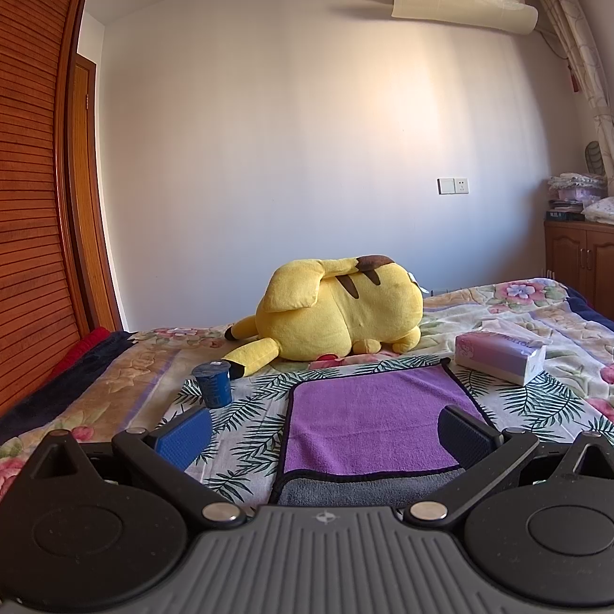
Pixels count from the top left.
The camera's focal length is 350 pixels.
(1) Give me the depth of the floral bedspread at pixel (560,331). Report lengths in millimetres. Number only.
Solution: 751
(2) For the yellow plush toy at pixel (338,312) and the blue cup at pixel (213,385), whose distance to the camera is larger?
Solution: yellow plush toy
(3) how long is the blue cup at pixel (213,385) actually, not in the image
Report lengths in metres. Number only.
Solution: 0.083
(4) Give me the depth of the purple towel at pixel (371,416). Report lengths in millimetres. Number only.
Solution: 504
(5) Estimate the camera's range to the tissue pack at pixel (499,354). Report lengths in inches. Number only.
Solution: 21.7
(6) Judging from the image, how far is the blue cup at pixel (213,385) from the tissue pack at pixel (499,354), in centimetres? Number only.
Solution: 48.7
